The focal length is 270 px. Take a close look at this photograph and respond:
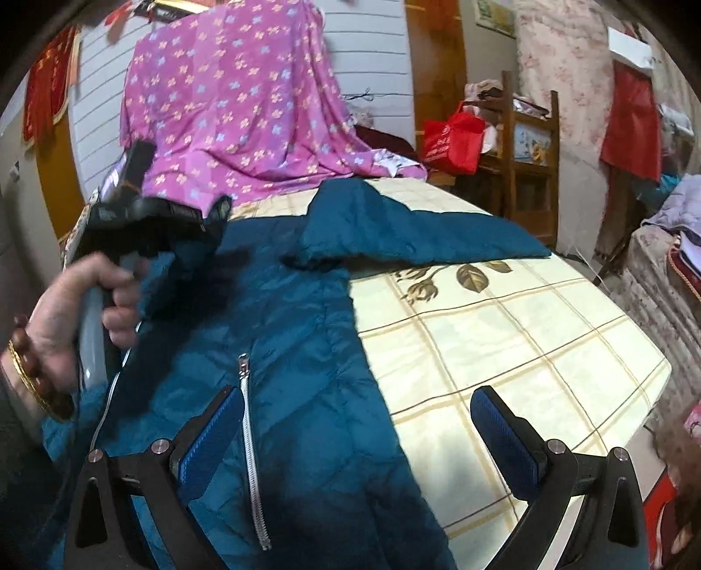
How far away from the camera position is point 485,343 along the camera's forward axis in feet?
0.804

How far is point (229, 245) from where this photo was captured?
425 millimetres

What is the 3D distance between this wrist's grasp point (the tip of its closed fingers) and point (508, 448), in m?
0.077

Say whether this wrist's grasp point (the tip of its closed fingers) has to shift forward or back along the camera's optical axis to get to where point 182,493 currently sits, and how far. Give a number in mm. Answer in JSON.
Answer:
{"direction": "back", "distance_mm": 77}

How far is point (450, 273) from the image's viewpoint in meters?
0.345

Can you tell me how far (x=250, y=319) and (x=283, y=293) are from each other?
0.172ft

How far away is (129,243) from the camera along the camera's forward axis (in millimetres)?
153

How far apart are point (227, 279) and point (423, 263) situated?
10.58 inches

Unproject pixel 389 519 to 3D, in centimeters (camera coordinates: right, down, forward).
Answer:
(2.1, 11.9, 12.0)

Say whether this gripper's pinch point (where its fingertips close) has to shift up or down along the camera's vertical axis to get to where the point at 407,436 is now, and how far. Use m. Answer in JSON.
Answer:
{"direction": "down", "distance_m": 0.055}

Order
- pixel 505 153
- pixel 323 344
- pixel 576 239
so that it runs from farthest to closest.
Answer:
pixel 576 239 → pixel 505 153 → pixel 323 344

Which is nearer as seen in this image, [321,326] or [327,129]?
[321,326]

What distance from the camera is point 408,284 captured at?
33.0cm

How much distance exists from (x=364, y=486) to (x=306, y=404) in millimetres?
73

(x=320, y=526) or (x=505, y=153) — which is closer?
(x=320, y=526)

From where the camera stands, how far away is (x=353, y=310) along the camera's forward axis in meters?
0.274

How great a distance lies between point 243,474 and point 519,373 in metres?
0.242

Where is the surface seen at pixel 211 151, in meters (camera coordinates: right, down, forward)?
(-0.551, -0.627, 0.814)

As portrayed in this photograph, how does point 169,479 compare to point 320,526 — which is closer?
point 169,479

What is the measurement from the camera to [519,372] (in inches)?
8.37

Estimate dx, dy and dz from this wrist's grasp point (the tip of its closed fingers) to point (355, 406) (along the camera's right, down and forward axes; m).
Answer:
(0.001, 0.031, 0.056)

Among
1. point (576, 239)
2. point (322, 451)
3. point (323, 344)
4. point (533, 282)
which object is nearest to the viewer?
point (322, 451)

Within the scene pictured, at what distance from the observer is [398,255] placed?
0.340 m

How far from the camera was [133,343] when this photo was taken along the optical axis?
161 millimetres

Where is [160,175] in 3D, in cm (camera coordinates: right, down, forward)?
(-68.0, -47.9, 68.2)

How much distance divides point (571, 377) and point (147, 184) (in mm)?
1151

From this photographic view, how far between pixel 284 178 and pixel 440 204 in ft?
2.144
